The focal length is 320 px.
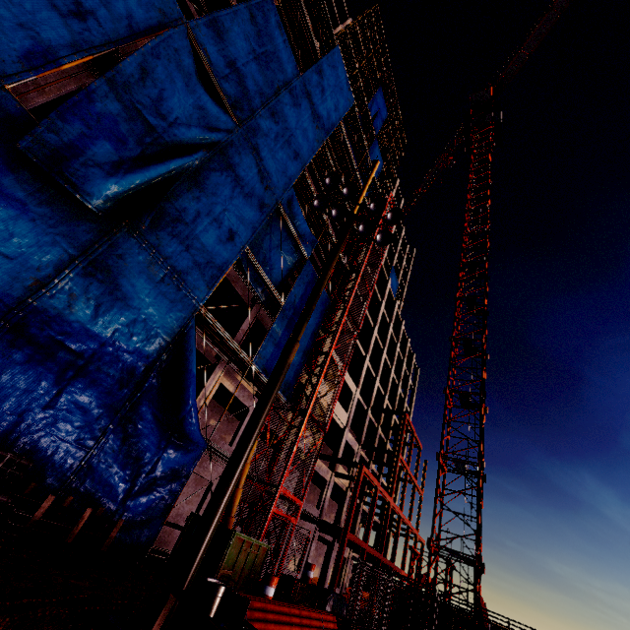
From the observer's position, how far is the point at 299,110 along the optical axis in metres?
19.5

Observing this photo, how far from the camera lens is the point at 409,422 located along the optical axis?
3259 centimetres

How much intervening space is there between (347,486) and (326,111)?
30854 millimetres

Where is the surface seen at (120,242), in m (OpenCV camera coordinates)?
(-6.30, -2.35, 10.21)

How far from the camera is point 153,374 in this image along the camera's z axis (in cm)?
1104

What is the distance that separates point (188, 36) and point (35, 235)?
33.6 ft

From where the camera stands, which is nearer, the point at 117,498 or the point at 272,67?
the point at 117,498

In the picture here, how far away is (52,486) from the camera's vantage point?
8.58 metres

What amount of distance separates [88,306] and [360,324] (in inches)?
715

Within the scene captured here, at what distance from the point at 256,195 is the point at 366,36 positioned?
4154 centimetres

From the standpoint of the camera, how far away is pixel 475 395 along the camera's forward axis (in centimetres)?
2288

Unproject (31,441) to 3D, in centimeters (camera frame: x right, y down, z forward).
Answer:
(-738, 330, 822)

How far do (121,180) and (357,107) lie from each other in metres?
40.7

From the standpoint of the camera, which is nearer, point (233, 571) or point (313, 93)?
point (233, 571)

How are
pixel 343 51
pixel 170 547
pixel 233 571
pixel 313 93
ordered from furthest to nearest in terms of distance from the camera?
1. pixel 343 51
2. pixel 313 93
3. pixel 170 547
4. pixel 233 571

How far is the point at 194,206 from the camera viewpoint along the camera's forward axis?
12.7 meters

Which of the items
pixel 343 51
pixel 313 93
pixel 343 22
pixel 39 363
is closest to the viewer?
pixel 39 363

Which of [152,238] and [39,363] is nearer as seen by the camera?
[39,363]

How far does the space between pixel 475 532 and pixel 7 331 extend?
22632 mm

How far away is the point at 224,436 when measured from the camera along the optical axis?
21.5m

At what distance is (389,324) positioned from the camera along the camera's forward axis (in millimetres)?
40062

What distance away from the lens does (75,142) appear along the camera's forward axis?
881 centimetres

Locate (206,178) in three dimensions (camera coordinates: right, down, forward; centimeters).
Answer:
(-456, -572, 1321)
